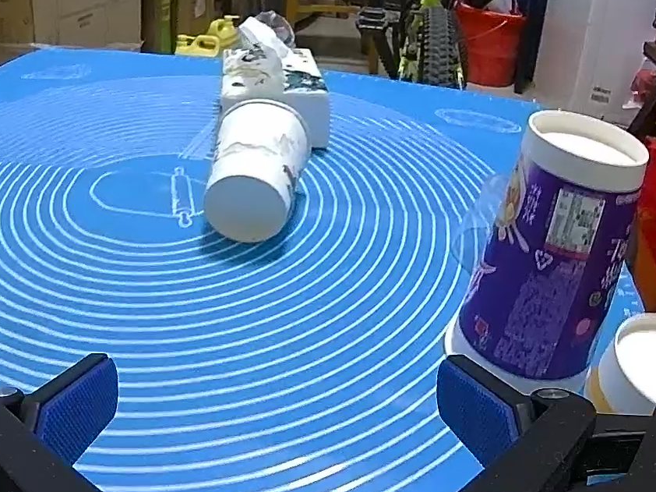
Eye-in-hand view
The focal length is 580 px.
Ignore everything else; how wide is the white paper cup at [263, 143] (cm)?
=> Approximately 5.2 cm.
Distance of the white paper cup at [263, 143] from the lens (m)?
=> It's about 0.355 m away.
